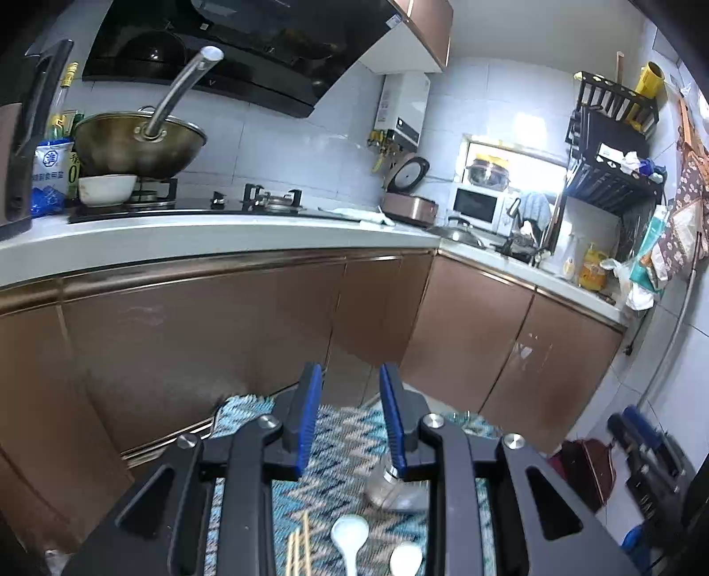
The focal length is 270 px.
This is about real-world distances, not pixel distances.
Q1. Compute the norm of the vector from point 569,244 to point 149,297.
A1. roughly 68 in

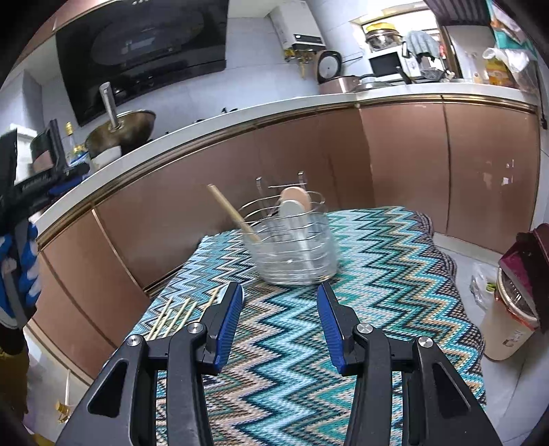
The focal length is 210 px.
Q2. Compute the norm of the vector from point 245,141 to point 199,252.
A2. roughly 15 in

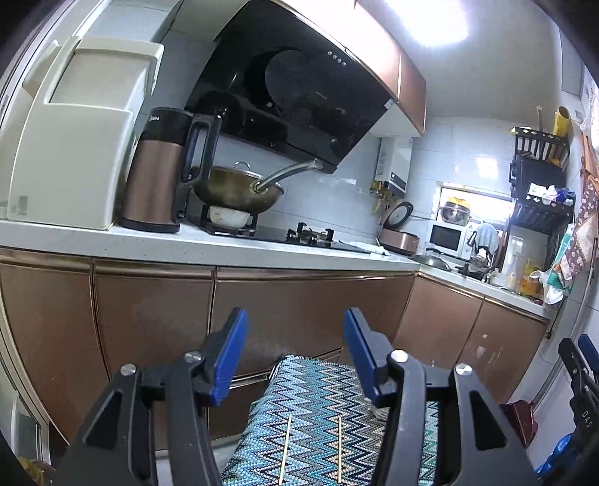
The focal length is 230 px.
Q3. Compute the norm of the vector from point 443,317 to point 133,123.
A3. roughly 59 in

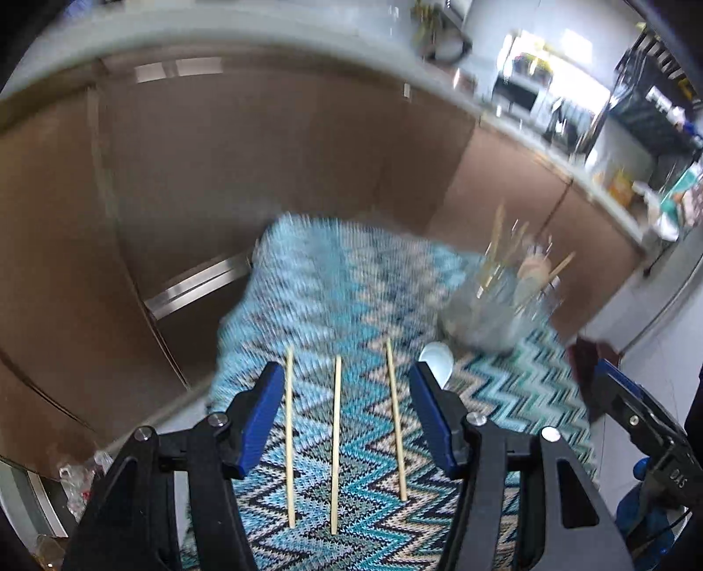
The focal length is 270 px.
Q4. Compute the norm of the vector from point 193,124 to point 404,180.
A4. roughly 24 in

